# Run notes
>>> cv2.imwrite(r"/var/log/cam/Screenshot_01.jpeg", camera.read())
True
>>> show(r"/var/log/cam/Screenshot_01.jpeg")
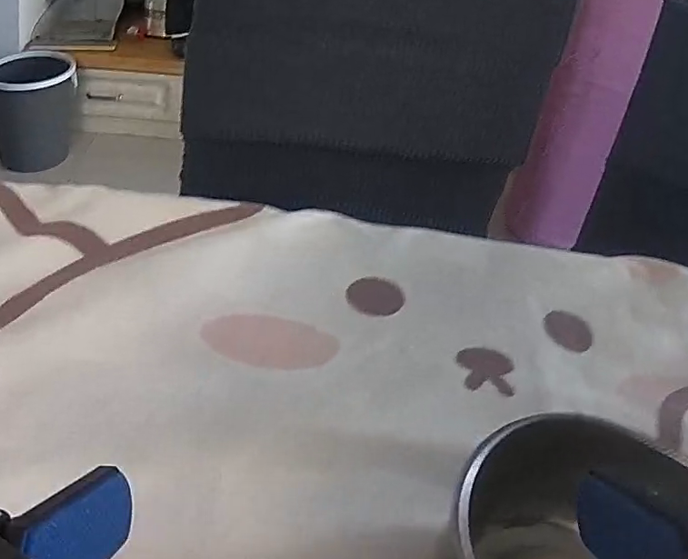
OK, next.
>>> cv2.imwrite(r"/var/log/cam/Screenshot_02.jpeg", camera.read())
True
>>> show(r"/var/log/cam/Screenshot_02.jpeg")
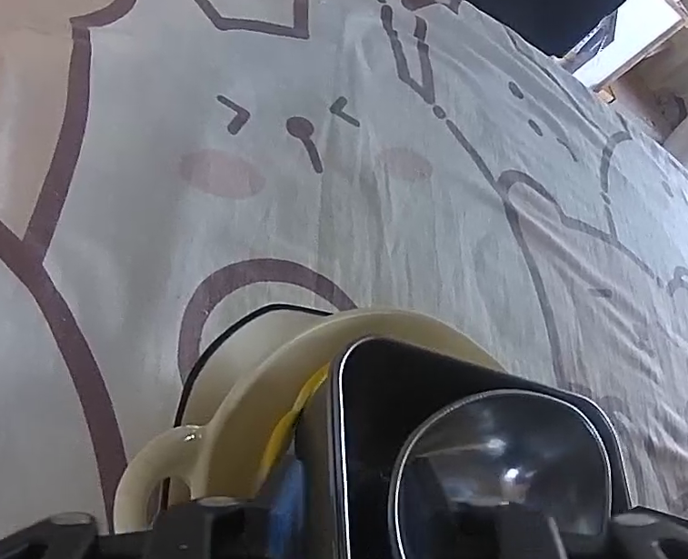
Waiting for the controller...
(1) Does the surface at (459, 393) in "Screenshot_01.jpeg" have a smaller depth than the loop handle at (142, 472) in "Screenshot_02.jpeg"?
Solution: No.
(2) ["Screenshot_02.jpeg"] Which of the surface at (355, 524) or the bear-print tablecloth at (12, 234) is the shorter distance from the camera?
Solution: surface at (355, 524)
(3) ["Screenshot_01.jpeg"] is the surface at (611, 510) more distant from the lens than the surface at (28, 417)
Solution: No.
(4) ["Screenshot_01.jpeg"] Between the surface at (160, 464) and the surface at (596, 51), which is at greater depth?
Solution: surface at (596, 51)
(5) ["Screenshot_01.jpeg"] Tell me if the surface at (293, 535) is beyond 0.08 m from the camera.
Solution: Yes.
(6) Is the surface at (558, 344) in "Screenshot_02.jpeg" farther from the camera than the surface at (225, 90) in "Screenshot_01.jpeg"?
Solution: No.
